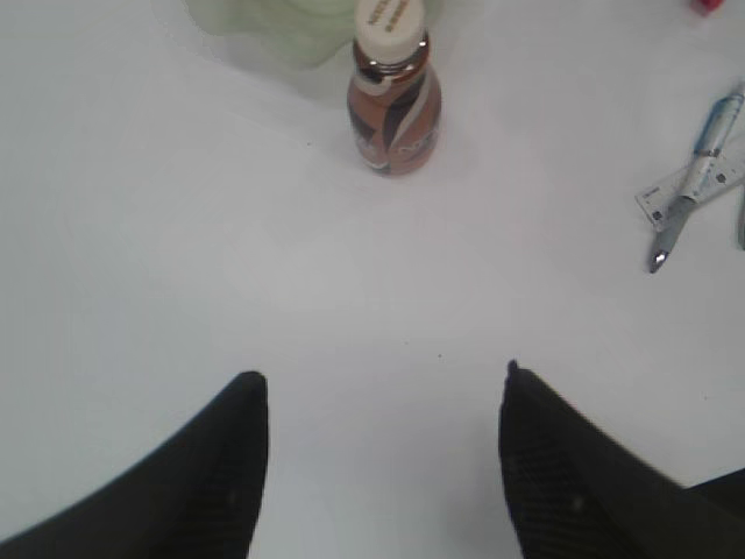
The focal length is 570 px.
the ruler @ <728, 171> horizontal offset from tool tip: Right 23cm
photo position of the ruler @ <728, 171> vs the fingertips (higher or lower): Higher
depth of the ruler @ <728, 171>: 39cm
